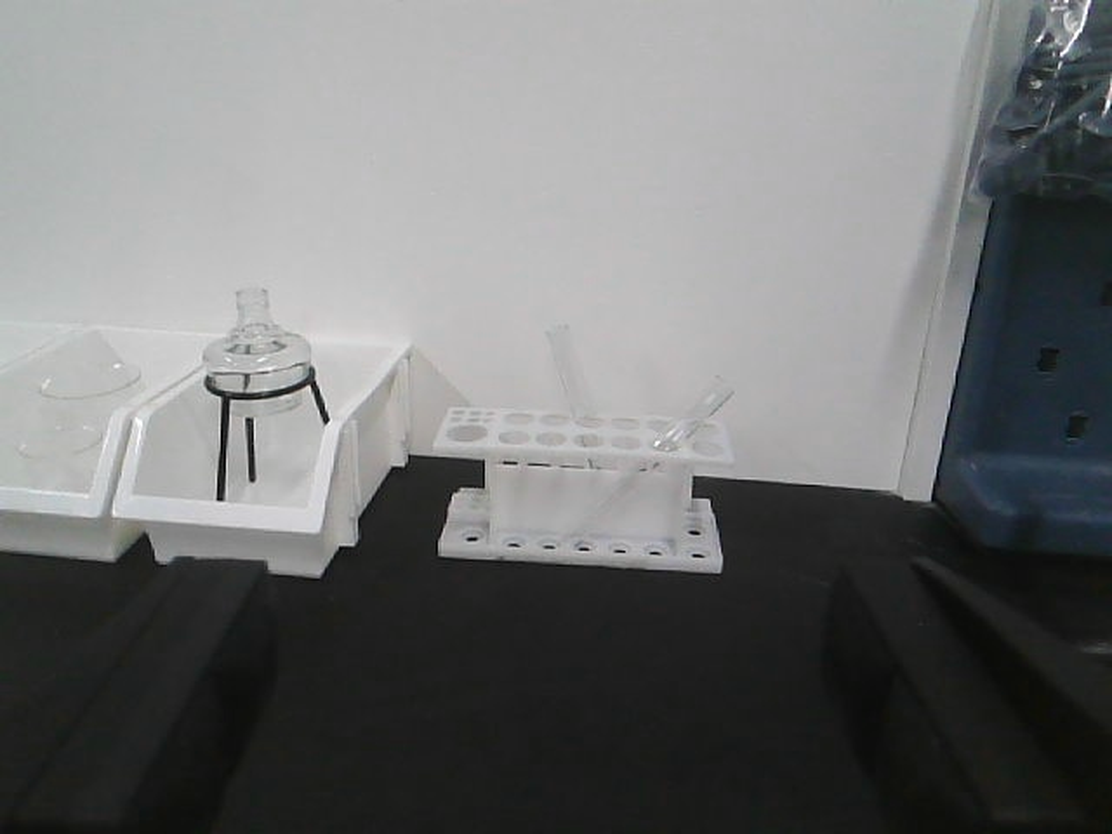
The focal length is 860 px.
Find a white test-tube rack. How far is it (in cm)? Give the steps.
Position in the image: (581, 490)
Edge pixels: (577, 563), (585, 417)
Size in pixels = sqrt((585 - 577)^2 + (563 - 417)^2) = 146 px
Physical size ≈ 11.0 cm
Depth = focal length * physical size / size in pixels = 860 * 11.0 / 146 = 64.8 cm
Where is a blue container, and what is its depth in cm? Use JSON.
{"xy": [1025, 469], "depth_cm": 69.1}
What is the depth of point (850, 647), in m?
0.10
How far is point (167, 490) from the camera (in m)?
0.64
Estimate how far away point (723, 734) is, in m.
0.49
